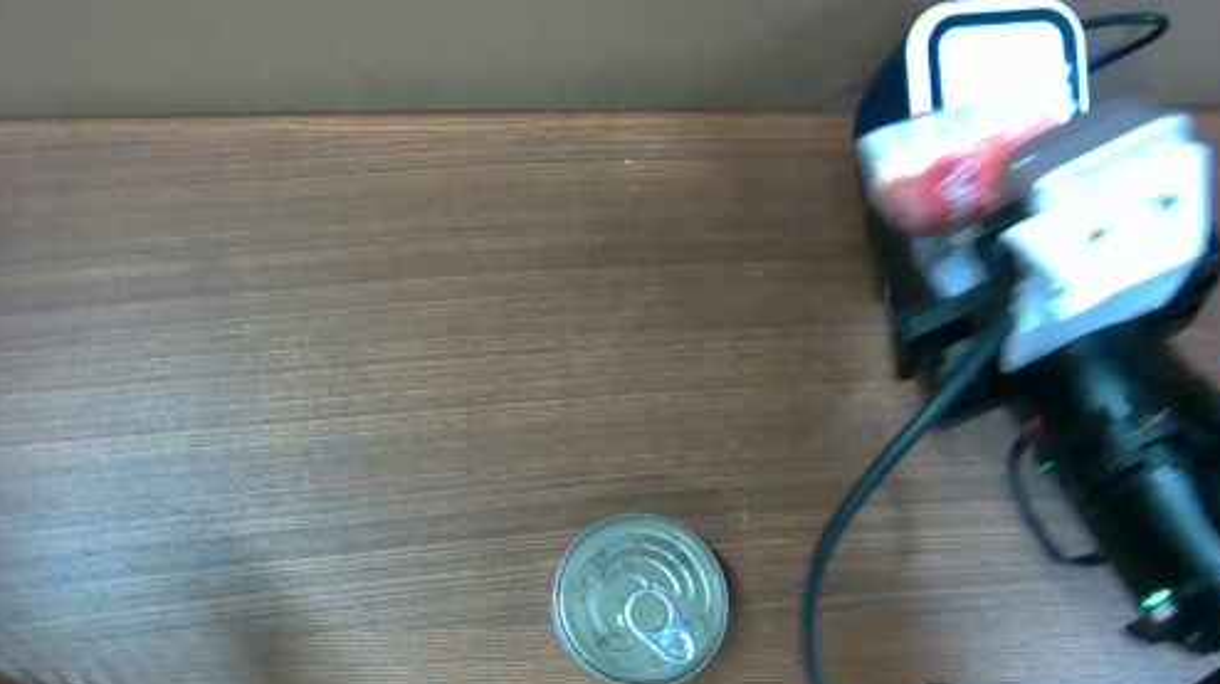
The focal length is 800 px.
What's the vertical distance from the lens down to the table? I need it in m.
approximately 0.380 metres

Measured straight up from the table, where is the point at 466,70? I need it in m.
approximately 0.019 metres

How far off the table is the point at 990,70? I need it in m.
approximately 0.082 metres

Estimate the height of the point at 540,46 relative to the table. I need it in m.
approximately 0.035 metres

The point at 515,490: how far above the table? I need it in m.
approximately 0.000 metres

